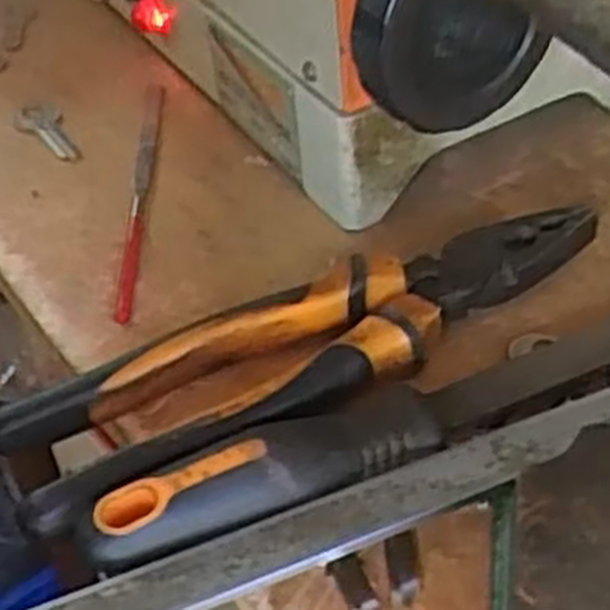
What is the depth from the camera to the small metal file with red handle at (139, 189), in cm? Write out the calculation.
Edge pixels: (157, 85), (119, 324)
Physical size across the view ~ 9.9 cm
Size in the image = sqrt((157 - 119)**2 + (324 - 85)**2) = 242 px
Focal length ~ 1070 px
Depth = focal length * physical size / size in the image = 1070 * 9.9 / 242 = 43.8 cm
